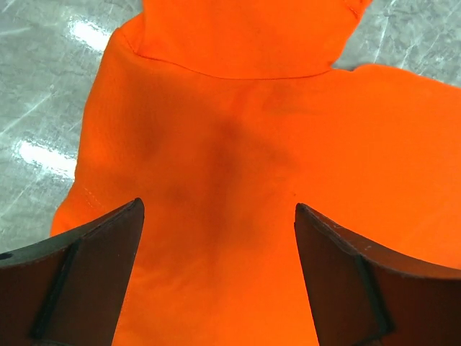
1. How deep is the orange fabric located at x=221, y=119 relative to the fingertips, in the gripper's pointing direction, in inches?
3.7
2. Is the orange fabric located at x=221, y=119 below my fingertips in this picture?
no
